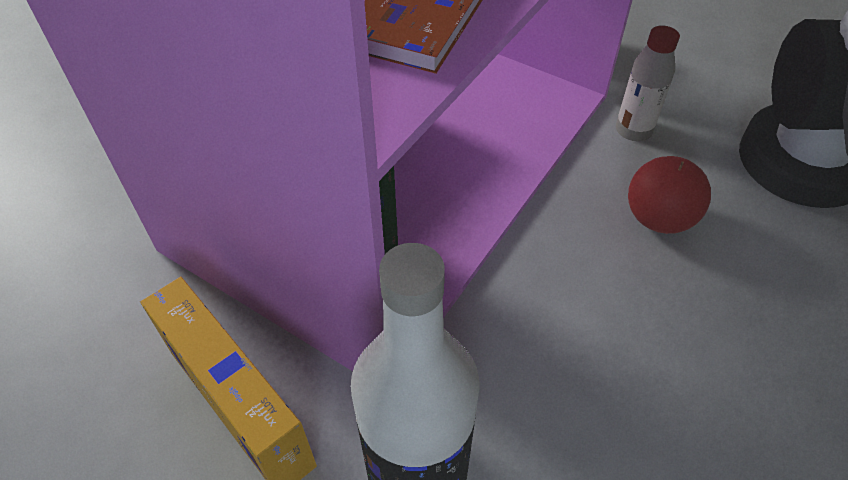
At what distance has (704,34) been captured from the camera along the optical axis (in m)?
0.917

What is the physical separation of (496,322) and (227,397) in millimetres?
259

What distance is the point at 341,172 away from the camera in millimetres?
390

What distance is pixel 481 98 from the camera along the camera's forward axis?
2.700ft

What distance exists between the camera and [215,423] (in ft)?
1.904

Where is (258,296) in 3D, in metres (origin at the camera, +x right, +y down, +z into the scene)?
(-0.150, 0.051, 0.615)

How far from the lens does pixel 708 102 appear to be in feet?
2.731

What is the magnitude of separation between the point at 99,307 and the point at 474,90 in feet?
1.586

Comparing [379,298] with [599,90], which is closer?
[379,298]

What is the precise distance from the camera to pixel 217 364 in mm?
514

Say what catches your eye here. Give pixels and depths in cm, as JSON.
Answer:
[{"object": "box", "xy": [230, 383], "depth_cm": 50.4}]

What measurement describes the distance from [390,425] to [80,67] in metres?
0.346

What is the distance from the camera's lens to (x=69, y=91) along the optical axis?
0.848 metres

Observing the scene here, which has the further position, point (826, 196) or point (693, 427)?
point (826, 196)

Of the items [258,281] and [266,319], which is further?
[266,319]

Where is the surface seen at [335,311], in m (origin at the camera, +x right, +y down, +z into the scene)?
(-0.070, 0.057, 0.537)

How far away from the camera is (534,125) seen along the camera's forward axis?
793mm

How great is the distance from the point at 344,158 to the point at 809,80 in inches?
19.89
